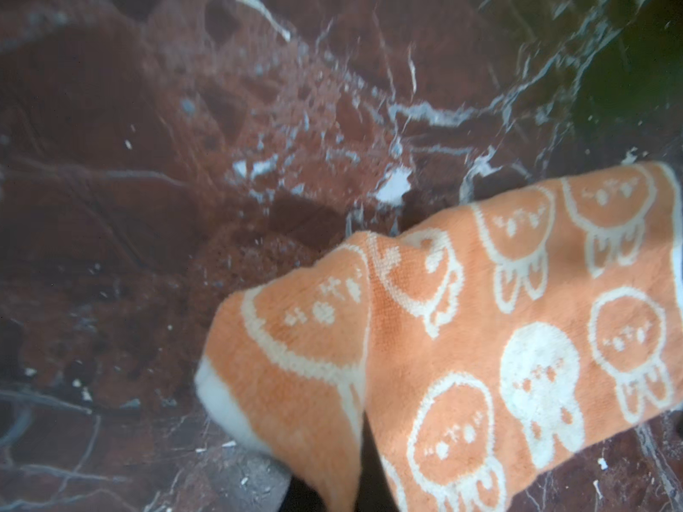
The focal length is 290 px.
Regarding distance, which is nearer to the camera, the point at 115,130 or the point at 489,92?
the point at 115,130

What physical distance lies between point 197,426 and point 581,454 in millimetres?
216

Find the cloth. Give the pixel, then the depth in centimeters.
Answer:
(467, 332), 12.9 centimeters

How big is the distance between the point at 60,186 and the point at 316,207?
98 mm

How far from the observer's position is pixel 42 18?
0.351 ft

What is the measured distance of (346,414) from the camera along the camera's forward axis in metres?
0.071

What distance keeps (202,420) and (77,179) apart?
10.3 centimetres

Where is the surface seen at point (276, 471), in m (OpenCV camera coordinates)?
(-0.029, 0.091, 0.131)

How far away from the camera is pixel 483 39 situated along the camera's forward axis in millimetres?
150

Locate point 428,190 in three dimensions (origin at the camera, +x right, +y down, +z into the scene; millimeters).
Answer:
(44, -31, 145)

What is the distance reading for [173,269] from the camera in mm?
119

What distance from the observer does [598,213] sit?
0.144 meters

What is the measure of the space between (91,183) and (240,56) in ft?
0.250

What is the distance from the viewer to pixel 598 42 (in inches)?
6.62

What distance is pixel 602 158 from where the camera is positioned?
171 mm

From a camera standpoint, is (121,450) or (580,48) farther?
(580,48)

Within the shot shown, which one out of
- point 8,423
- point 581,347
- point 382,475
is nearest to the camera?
point 382,475

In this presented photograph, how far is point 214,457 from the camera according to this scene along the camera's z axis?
12.5 cm
